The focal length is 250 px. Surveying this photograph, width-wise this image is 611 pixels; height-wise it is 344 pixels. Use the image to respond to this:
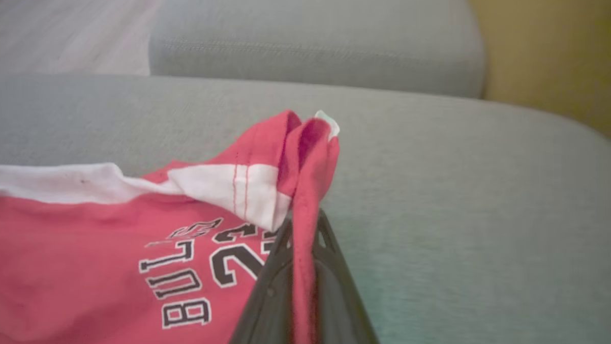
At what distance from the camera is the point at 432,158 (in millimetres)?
219

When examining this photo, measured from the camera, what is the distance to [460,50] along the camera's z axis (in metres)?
0.39

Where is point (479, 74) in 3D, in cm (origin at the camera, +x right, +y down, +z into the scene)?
(26.7, -14.9, 39.6)

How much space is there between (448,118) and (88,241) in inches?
12.22

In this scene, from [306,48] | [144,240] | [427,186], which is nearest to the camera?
[144,240]

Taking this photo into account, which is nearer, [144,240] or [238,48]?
[144,240]

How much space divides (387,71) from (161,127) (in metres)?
0.31

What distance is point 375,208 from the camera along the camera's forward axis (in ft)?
0.61

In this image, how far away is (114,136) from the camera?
223 mm

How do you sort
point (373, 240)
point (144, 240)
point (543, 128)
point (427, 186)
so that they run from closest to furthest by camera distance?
point (144, 240), point (373, 240), point (427, 186), point (543, 128)

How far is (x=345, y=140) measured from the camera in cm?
22.6

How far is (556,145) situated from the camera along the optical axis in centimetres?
24.3

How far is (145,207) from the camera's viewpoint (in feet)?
0.52

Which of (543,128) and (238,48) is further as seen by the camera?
(238,48)

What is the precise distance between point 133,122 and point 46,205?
105 mm

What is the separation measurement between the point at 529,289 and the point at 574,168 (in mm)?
145

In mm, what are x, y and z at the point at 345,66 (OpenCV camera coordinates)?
(58, -152, 379)

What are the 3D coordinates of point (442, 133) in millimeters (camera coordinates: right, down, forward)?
(129, -36, 240)

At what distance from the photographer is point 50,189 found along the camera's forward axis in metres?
0.16

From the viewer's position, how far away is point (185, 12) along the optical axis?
0.41 metres

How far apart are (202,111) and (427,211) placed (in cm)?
22.1

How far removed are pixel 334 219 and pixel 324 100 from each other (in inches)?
5.44

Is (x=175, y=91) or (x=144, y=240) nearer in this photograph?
(x=144, y=240)
